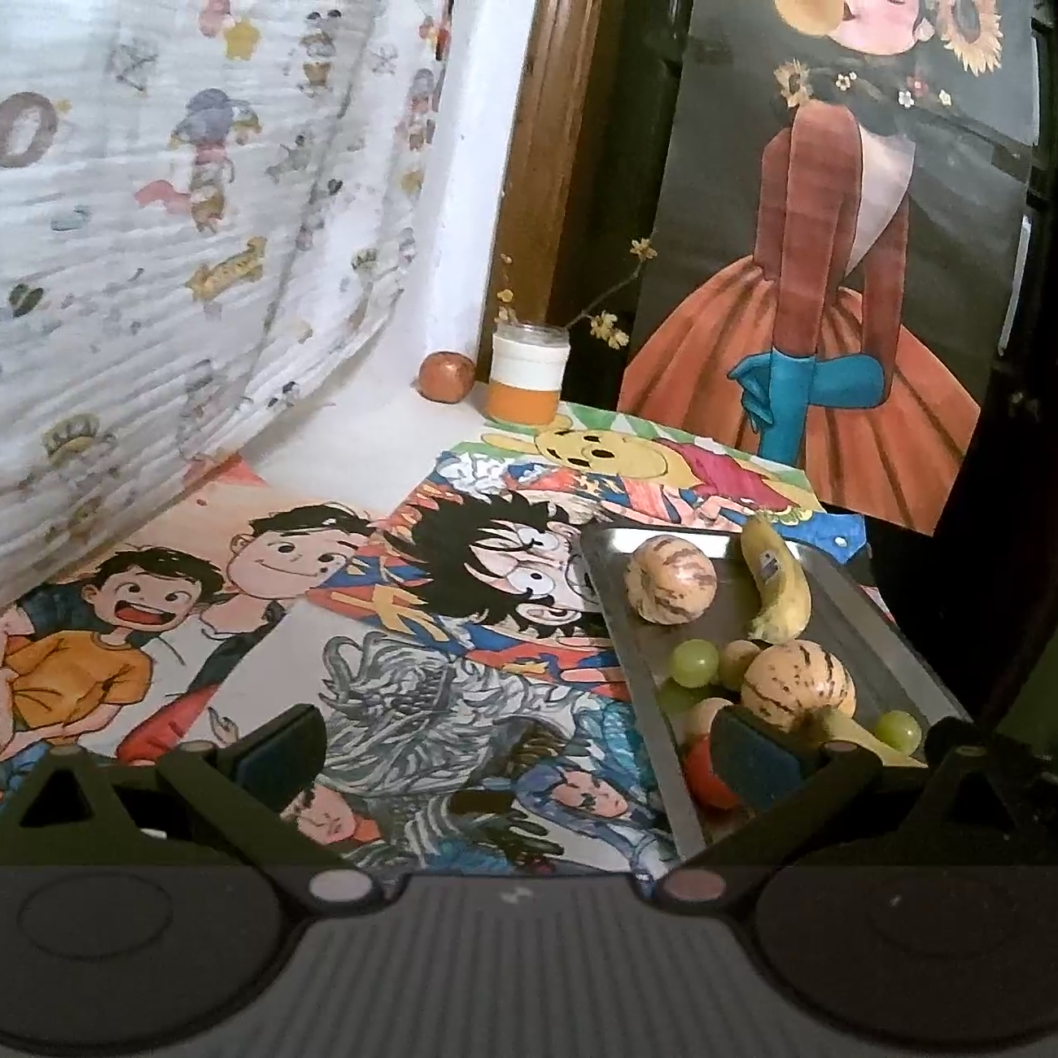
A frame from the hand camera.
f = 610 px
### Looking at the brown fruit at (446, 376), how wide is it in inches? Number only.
2.6

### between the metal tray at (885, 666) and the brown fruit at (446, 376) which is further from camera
brown fruit

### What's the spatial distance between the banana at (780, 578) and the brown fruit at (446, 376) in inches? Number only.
17.9

